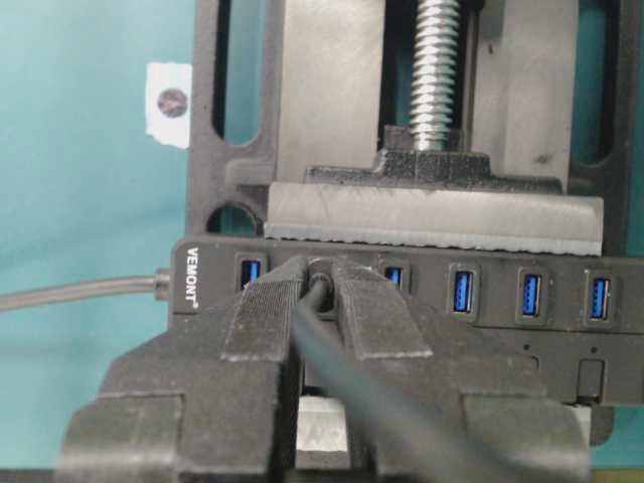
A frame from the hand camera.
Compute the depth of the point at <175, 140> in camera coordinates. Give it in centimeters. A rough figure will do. 24 cm
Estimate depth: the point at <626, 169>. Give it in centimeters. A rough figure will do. 24 cm
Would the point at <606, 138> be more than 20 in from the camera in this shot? no
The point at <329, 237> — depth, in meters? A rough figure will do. 0.19 m
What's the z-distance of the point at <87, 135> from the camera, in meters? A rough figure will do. 0.24 m
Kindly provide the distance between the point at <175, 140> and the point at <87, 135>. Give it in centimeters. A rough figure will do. 3 cm
